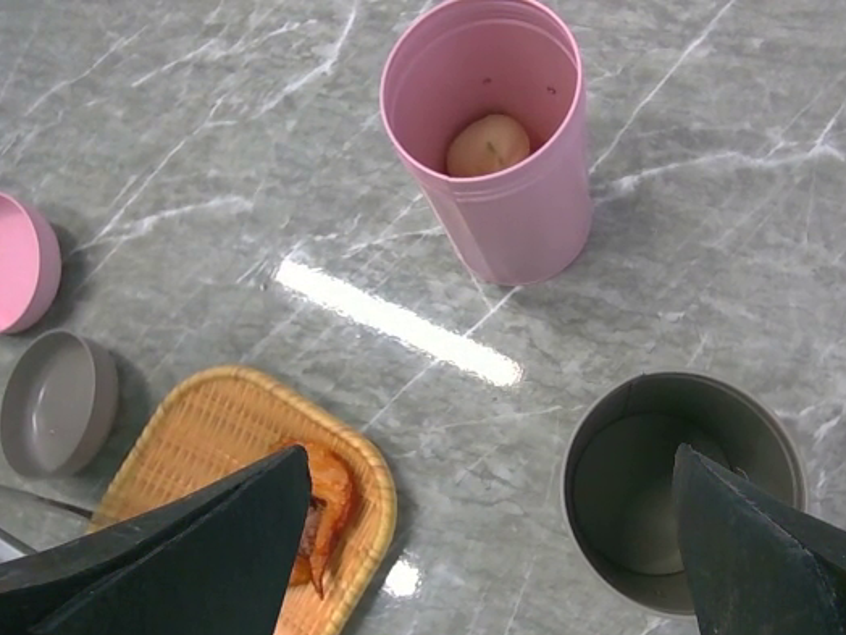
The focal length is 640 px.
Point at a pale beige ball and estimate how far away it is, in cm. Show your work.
Pixel: (485, 146)
Opposite edges: (446, 163), (524, 129)
Apparent size = √((524 - 446)² + (163 - 129)²) = 85 px
Actual size ≈ 5.7 cm
Depth = focal length · actual size / apparent size = 640 · 5.7 / 85 = 42.9 cm
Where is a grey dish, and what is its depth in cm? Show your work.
Pixel: (54, 403)
Opposite edges: (34, 476), (83, 339)
Apparent size = √((83 - 34)² + (476 - 339)²) = 145 px
Actual size ≈ 10.9 cm
Depth = focal length · actual size / apparent size = 640 · 10.9 / 145 = 48.1 cm
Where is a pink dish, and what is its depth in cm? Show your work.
Pixel: (13, 260)
Opposite edges: (20, 204), (20, 330)
Apparent size = 330 - 204 = 126 px
Actual size ≈ 10.1 cm
Depth = focal length · actual size / apparent size = 640 · 10.1 / 126 = 51.3 cm
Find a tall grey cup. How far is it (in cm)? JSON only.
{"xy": [625, 493], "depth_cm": 41.3}
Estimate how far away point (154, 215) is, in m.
0.51
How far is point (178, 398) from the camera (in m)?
0.45
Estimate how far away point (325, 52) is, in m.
0.52
